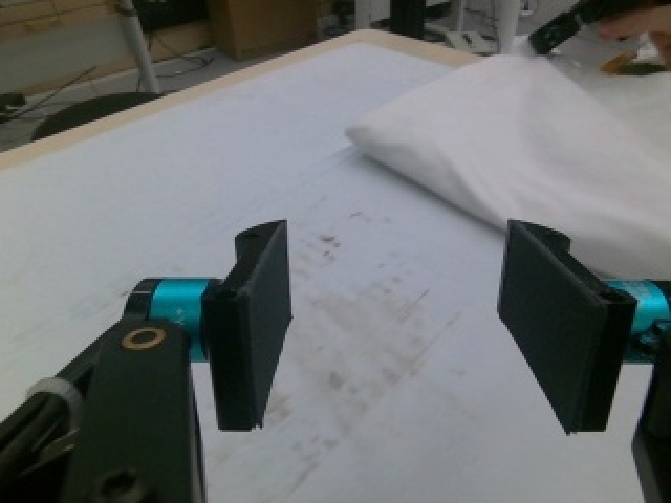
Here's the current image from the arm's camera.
So how far away from us is the surface at (x=669, y=38) in this picture? Report lengths in cm. Leave out the unit.
37.4
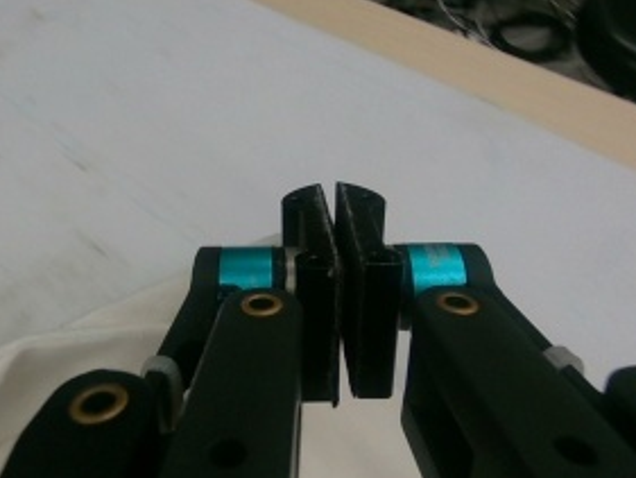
So how far away from us is the surface at (x=145, y=107) in this picture? Report lengths in cm. Leave out the unit.
36.1
